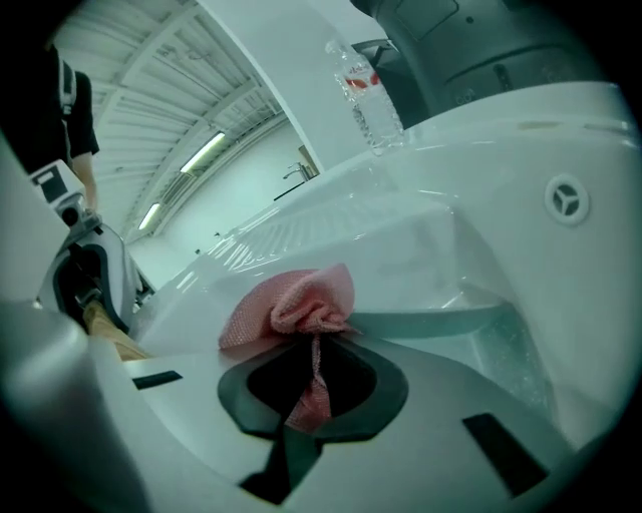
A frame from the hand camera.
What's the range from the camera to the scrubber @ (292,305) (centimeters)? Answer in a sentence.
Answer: The distance between the lens and the scrubber @ (292,305) is 9.1 cm.
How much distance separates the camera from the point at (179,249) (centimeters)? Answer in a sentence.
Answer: The point at (179,249) lies at roughly 370.8 cm from the camera.
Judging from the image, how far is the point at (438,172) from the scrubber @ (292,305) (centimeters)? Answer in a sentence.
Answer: The distance from the point at (438,172) to the scrubber @ (292,305) is 18.6 cm.
